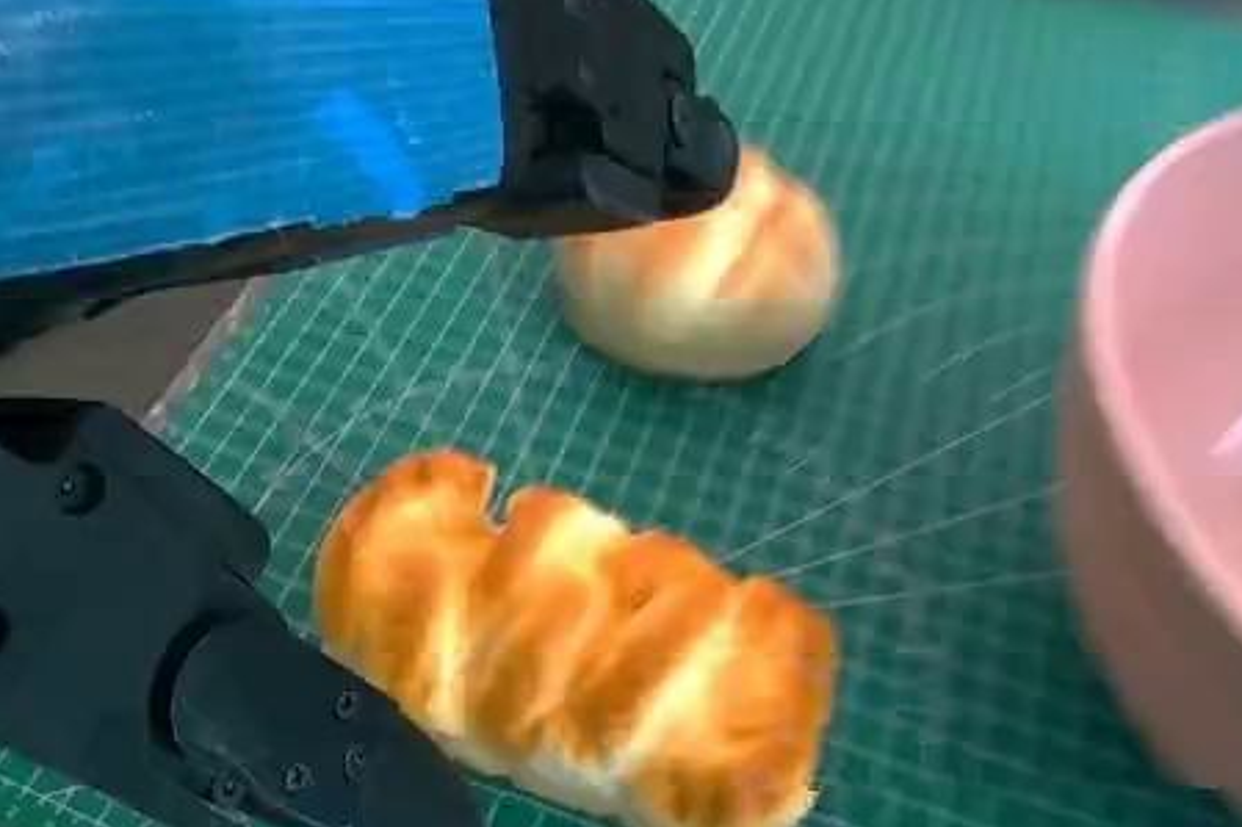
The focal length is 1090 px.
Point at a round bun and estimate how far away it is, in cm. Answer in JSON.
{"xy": [720, 291], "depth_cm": 27.5}
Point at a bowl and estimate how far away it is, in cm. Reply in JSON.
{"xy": [1235, 366], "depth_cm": 26.0}
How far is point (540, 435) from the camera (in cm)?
29.6
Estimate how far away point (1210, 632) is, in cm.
16.8
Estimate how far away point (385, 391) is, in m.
0.307
